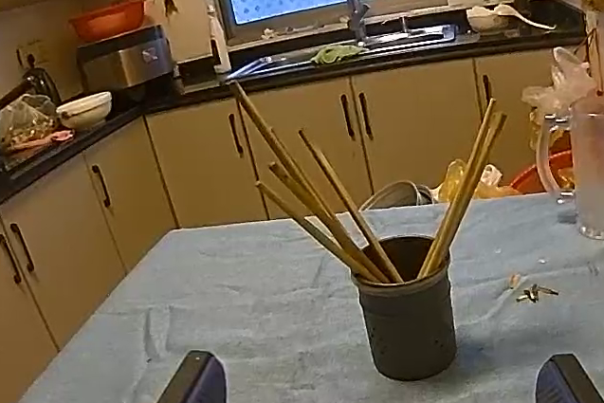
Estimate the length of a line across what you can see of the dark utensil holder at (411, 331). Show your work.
True size ≈ 12.2 cm
Opposite edges: (398, 237), (411, 379)
Size in pixels = √((411 − 398)² + (379 − 237)²) = 143 px
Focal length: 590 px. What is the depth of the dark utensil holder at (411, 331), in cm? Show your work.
Depth = focal length × true size / size in pixels = 590 × 12.2 / 143 = 50.3 cm
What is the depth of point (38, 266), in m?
1.28
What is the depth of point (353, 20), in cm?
197.8
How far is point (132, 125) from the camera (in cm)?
176.3
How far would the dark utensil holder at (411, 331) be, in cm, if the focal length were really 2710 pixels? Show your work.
Depth = focal length × true size / size in pixels = 2710 × 12.2 / 143 = 231.2 cm
